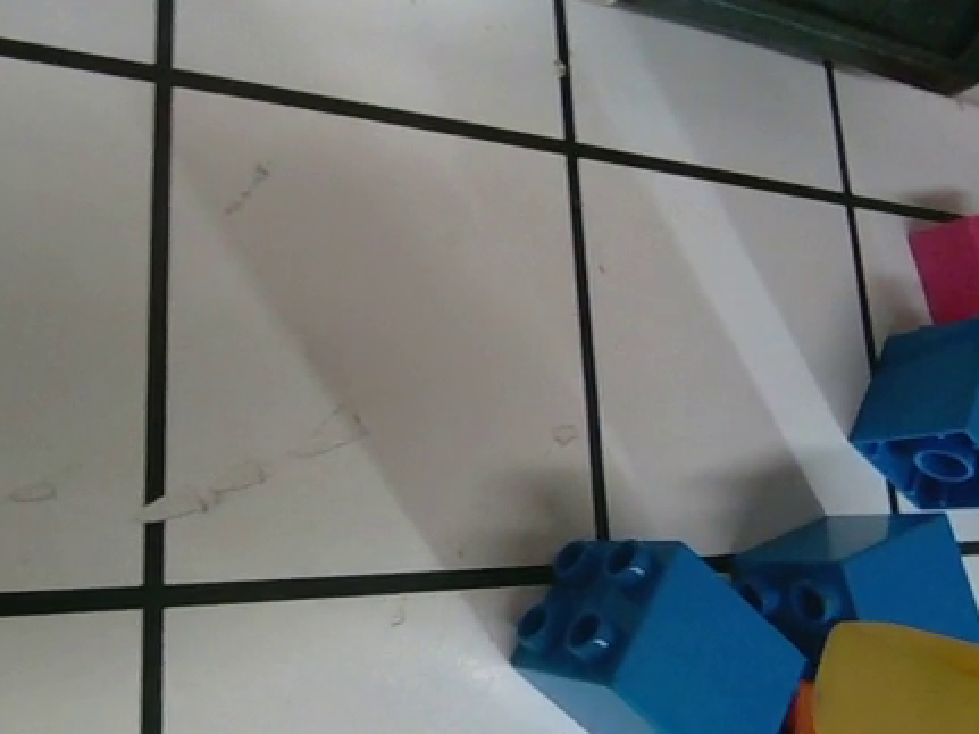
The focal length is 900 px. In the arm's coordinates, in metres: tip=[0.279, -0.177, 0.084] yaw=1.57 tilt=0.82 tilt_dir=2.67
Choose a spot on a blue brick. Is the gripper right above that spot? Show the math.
Blue brick: pixel (655, 664)
Going straight down, the gripper lands at: (182, 626)
Error right in the image ≈ 0.078 m
Error up in the image ≈ -0.007 m
Image right, in the arm's axes = (cos(yaw), sin(yaw)) = (cos(1.57), sin(1.57)) = (0.001, 1.000)
Image up, in the arm's axes = (-sin(yaw), cos(yaw)) = (-1.000, 0.001)
Move = error right · image right + error up · image up = 0.078 · (0.001, 1.000) + (-0.007) · (-1.000, 0.001) = (0.007, 0.078) m
Target = tip + move = (0.279, -0.177) + (0.007, 0.078) = (0.286, -0.099) m
Distance to move = √(0.007² + 0.078²) = 0.078 m
Lined up (within 0.02 m)? 0.078 ≥ 0.02, so no
